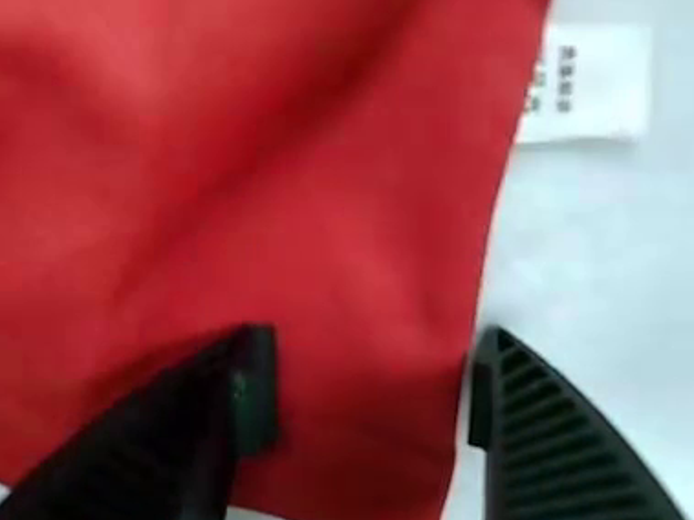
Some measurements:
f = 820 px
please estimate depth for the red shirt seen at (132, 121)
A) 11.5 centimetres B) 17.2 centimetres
A) 11.5 centimetres
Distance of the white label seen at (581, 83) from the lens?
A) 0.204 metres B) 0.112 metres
B) 0.112 metres
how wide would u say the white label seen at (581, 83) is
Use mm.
16 millimetres
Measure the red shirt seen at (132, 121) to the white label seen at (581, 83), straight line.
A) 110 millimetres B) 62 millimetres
B) 62 millimetres
